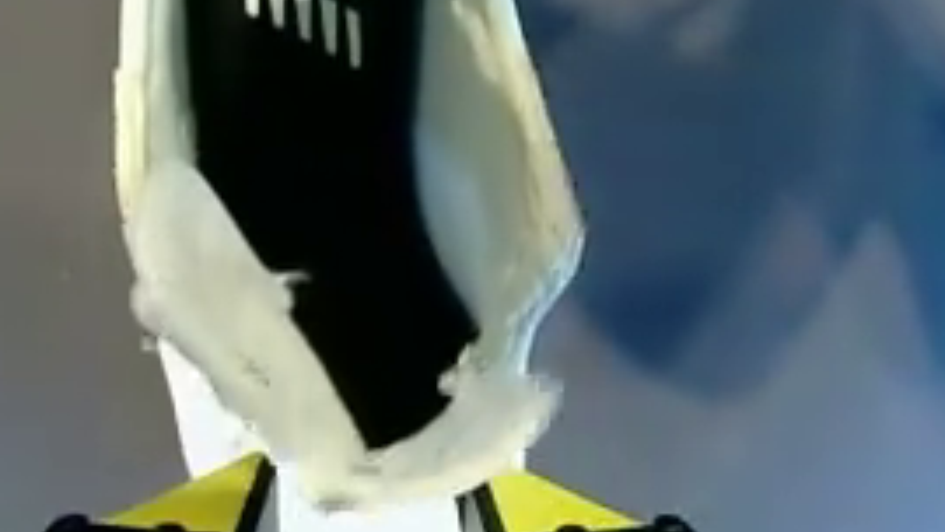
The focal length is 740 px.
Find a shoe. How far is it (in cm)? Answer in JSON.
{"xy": [274, 106], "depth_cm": 18.7}
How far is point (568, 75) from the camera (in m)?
0.23
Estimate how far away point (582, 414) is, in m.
0.25
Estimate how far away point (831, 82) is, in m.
0.23
